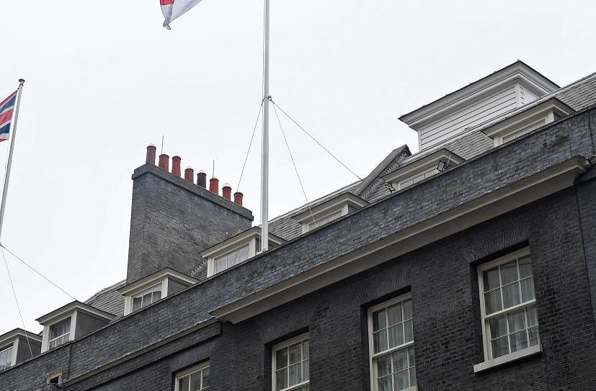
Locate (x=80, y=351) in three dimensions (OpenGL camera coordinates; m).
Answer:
(-5.63, -4.03, -30.50)

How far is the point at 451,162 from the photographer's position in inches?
1045

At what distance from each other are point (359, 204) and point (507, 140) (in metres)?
4.55

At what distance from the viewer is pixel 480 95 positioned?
111 feet

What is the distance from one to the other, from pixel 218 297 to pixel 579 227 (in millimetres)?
9873

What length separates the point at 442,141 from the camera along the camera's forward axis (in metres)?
33.9

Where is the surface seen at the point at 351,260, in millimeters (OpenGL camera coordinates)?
(1063, -1293, -23545)

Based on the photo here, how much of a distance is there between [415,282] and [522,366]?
326cm

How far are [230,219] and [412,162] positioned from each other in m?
12.5

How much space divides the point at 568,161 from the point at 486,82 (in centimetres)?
1330

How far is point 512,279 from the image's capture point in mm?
21322

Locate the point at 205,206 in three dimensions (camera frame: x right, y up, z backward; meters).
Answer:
(-2.97, -0.35, -37.61)

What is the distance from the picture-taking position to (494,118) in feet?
108

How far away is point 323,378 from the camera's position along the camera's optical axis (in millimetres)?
23443

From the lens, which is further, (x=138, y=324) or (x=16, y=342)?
(x=16, y=342)

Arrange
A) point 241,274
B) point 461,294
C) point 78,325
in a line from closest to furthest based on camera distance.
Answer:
point 461,294 < point 241,274 < point 78,325

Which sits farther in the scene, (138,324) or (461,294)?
(138,324)

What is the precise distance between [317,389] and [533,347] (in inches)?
203

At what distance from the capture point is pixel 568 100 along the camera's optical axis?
27477 millimetres

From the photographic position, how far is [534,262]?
20.8 m

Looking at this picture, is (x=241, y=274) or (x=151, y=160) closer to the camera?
(x=241, y=274)

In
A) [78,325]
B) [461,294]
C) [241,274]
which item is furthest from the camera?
[78,325]

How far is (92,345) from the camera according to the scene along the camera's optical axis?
30.2 metres
